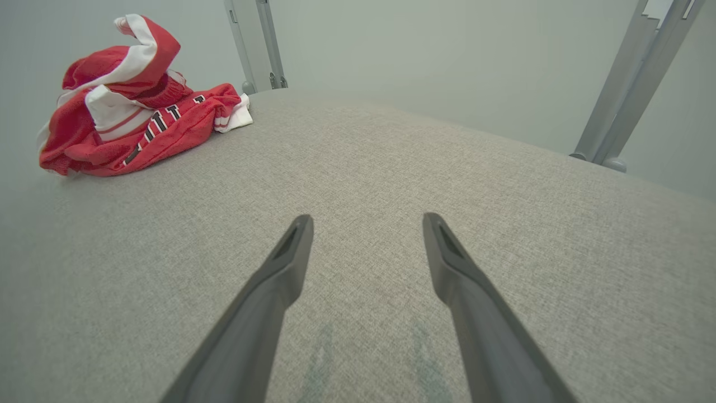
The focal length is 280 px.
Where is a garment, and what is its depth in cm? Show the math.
Pixel: (130, 118)
Edge pixels: (109, 48), (156, 161)
Size in pixels = √((156 - 109)² + (161 - 48)²) = 122 px
Real size ≈ 12.8 cm
Distance from the camera = focal length · real size / size in pixels = 280 · 12.8 / 122 = 29.4 cm
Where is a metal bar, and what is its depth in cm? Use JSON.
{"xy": [637, 102], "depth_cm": 42.5}
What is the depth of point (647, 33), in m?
0.377
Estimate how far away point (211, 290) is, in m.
0.174
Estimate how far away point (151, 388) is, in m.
0.136
